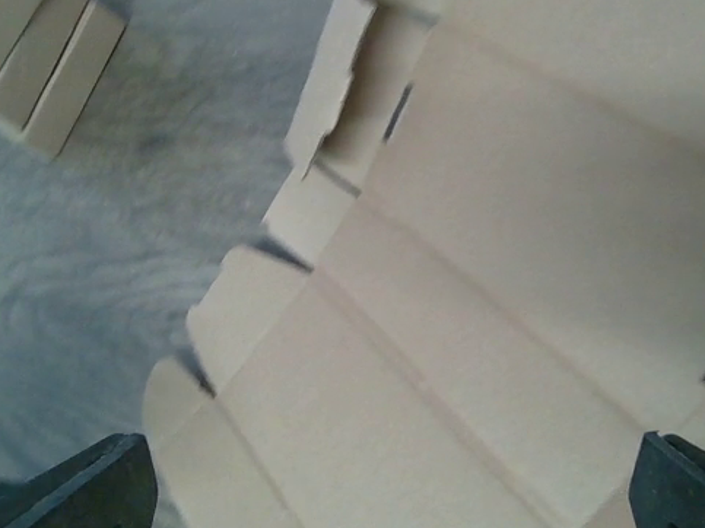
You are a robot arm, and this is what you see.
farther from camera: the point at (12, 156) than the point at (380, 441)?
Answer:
Yep
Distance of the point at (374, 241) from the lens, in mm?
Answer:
295
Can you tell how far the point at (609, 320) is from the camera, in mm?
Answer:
222
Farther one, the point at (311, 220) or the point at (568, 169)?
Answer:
point at (311, 220)
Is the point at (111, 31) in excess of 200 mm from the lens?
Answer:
Yep
